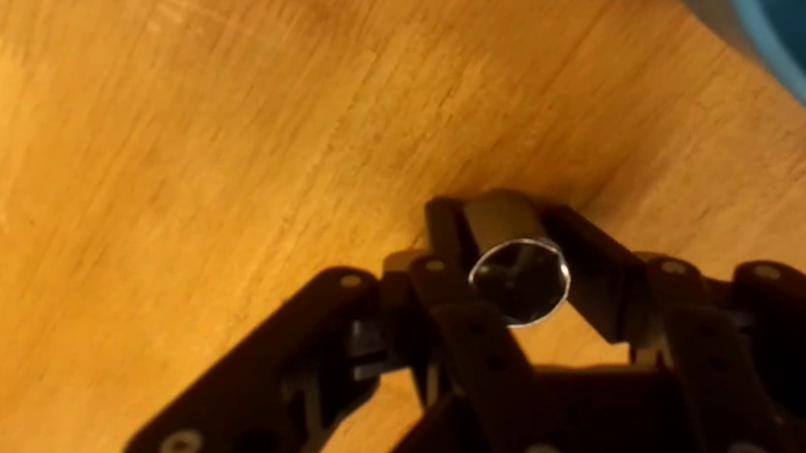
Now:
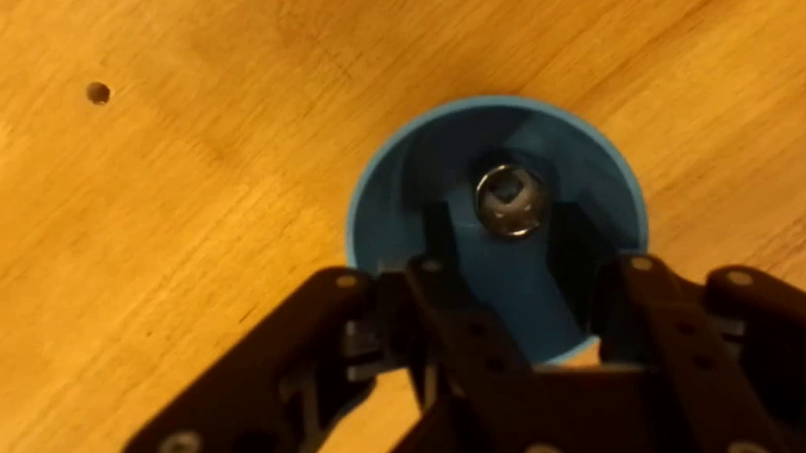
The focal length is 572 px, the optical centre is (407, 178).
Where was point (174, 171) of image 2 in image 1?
[261, 57]
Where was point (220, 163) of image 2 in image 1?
[325, 25]
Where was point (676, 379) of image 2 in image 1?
on the gripper
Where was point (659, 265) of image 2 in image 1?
on the gripper
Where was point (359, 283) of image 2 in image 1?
on the gripper
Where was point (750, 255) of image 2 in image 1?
out of view
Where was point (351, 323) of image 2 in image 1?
on the gripper
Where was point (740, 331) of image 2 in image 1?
on the gripper
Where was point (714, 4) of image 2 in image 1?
out of view
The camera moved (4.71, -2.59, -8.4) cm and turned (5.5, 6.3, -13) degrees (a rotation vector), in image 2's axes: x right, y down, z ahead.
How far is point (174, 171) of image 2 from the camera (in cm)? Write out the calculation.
In image 1: (261, 57)
Lens distortion: small
Corrected for the turn = (261, 57) rotated by (-5.5, -6.3, 13) degrees = (221, 73)
Disparity in y = 73 - 171 = -98 px
Pixels from centre = 73 - 178 = -105 px
Depth = (focal length * move down - pixels from centre * move ahead) / disparity = (572 * (-2.59) - (-105) * (-8.4)) / (-98) = (-1481.48 - 882) / (-98) = -2363.48 / (-98) = 24.1 cm
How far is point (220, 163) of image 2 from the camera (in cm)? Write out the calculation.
In image 1: (325, 25)
Lens distortion: small
Corrected for the turn = (325, 25) rotated by (-5.5, -6.3, 13) degrees = (293, 58)
Disparity in y = 58 - 163 = -105 px
Pixels from centre = 58 - 178 = -120 px
Depth = (focal length * move down - pixels from centre * move ahead) / disparity = (572 * (-2.59) - (-120) * (-8.4)) / (-105) = (-1481.48 - 1008) / (-105) = -2489.48 / (-105) = 23.7 cm
